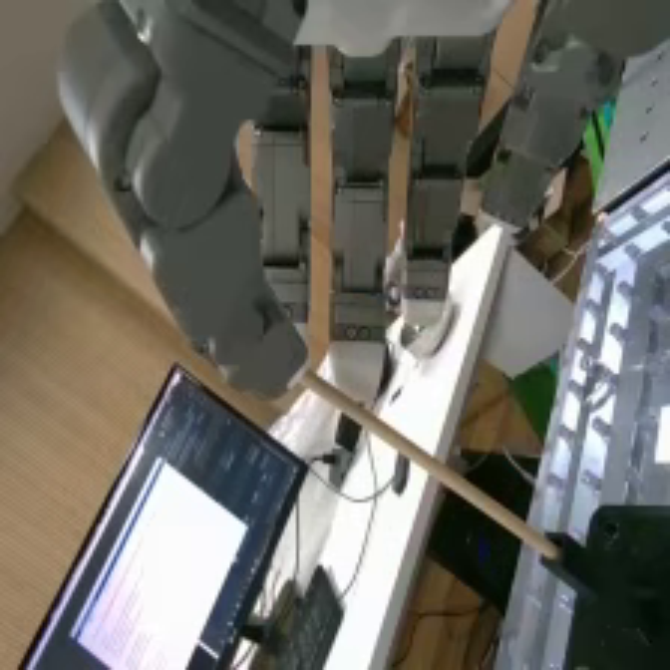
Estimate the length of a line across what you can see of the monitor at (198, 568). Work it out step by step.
Real size ≈ 32.4 cm
Edge pixels: (98, 518), (256, 597)
Size in pixels = √((256 - 98)² + (597 - 518)²) = 177 px
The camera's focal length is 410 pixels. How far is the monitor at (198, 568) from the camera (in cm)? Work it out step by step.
Depth = focal length · real size / size in pixels = 410 · 32.4 / 177 = 75.1 cm
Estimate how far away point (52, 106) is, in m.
2.208
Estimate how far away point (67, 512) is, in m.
2.210
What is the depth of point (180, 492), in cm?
80.2
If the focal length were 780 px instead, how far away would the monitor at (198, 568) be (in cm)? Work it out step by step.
Depth = focal length · real size / size in pixels = 780 · 32.4 / 177 = 142.8 cm
